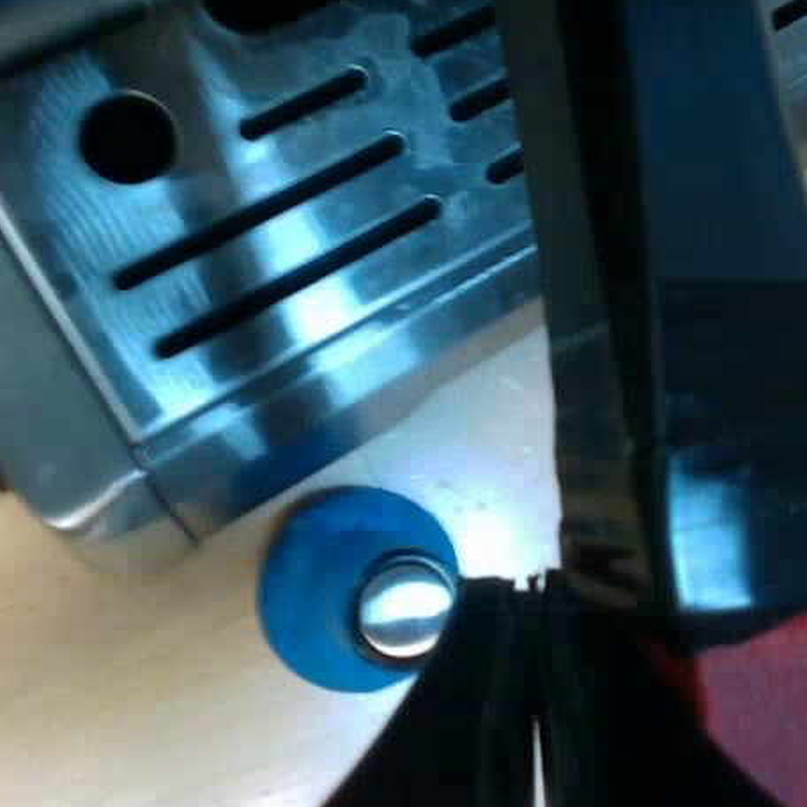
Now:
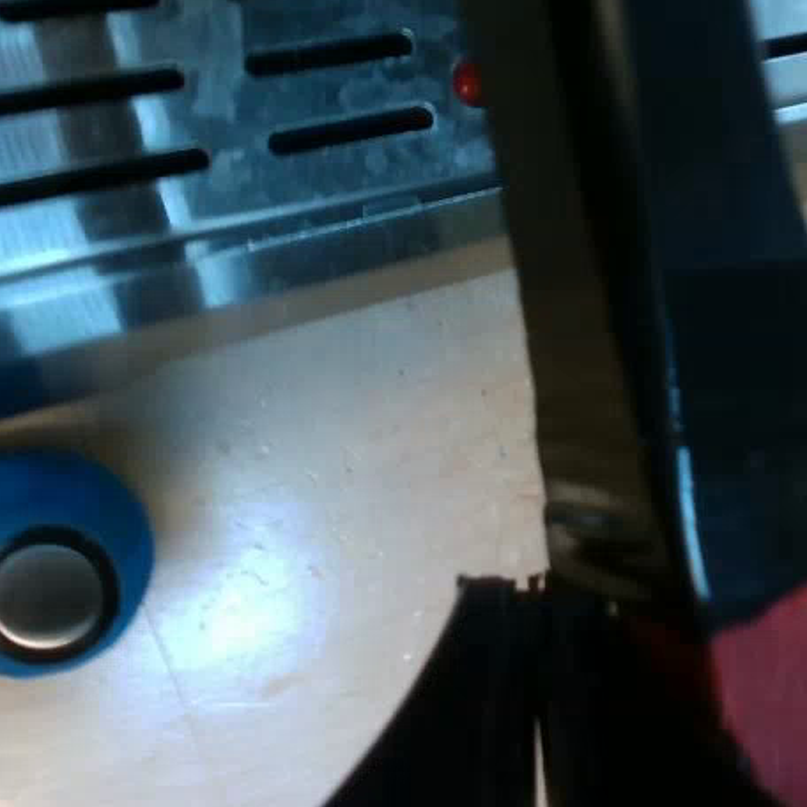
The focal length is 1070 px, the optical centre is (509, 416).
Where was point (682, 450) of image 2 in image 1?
moved
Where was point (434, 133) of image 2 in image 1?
hidden
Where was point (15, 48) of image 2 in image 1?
[264, 159]
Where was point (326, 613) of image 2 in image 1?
hidden
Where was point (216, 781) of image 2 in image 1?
hidden
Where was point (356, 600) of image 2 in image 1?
hidden
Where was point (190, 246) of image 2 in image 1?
[442, 285]
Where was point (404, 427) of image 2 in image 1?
hidden
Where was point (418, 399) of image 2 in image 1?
hidden
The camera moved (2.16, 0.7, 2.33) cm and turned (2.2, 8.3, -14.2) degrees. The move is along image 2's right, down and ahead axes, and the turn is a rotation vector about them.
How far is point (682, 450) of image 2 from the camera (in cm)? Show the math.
Same point in image 1: it moved, so can't triangulate
Estimated depth: about 9.0 cm
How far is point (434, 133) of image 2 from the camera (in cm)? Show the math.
Same point in image 1: hidden, so can't triangulate
Estimated depth: about 24.2 cm
